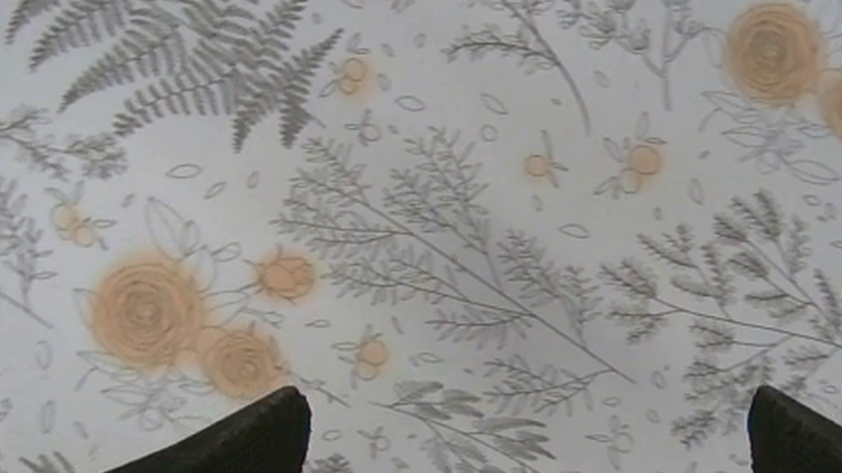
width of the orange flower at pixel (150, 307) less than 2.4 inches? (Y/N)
Y
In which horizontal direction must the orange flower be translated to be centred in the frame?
right
